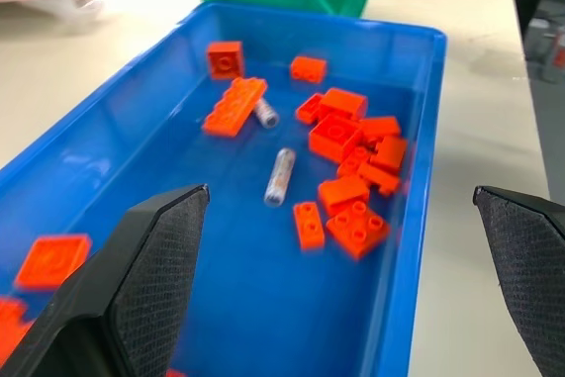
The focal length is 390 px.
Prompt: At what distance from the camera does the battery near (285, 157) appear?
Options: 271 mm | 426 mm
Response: 271 mm

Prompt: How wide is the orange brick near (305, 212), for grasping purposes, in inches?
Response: 0.6 in

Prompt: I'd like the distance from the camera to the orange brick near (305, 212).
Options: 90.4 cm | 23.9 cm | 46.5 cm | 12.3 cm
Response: 23.9 cm

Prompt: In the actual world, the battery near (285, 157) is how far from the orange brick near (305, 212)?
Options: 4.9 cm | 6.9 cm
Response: 4.9 cm

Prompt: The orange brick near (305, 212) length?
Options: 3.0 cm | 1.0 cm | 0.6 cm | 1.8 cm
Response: 3.0 cm

